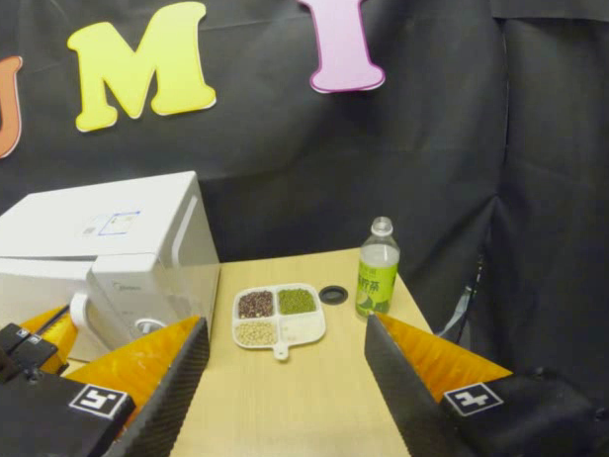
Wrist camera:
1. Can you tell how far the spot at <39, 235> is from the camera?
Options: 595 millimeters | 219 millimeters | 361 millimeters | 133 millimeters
361 millimeters
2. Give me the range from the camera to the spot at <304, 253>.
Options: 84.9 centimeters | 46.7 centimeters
84.9 centimeters
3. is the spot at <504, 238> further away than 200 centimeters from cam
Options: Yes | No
No
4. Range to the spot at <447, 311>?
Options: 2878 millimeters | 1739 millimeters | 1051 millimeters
1051 millimeters
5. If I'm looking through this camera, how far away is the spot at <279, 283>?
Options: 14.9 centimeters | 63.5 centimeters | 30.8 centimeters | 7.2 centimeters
63.5 centimeters
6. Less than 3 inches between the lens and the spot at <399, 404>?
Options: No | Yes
No
